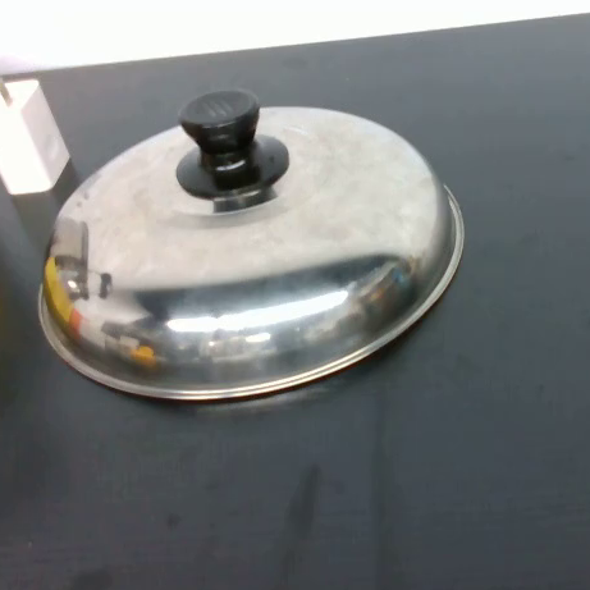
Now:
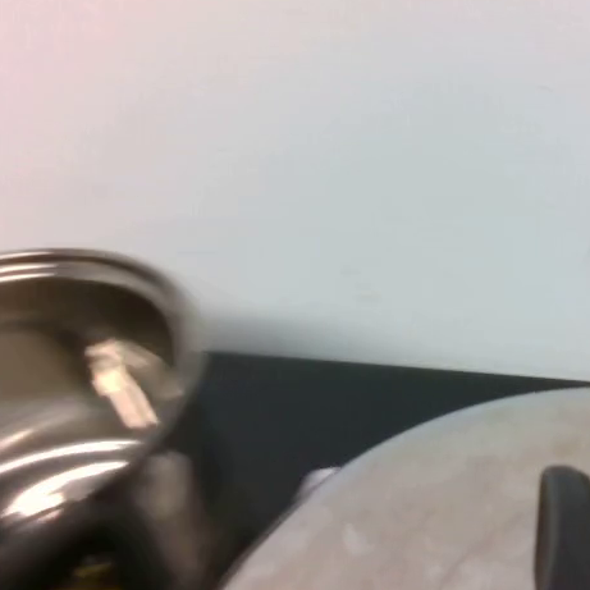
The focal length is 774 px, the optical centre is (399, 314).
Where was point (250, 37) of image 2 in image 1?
out of view
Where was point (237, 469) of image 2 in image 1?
out of view
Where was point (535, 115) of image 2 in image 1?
out of view
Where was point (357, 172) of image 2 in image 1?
out of view
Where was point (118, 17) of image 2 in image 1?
out of view
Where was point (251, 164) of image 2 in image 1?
out of view
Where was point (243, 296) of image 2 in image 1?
out of view
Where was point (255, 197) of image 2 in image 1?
out of view
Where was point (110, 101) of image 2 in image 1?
out of view
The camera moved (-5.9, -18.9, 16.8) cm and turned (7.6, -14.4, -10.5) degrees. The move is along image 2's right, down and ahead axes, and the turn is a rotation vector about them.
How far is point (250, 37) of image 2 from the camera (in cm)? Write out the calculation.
Same point in image 1: out of view, so can't triangulate
Estimated depth ≈ 43.0 cm
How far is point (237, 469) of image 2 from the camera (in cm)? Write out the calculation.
Same point in image 1: out of view, so can't triangulate
Estimated depth ≈ 44.3 cm
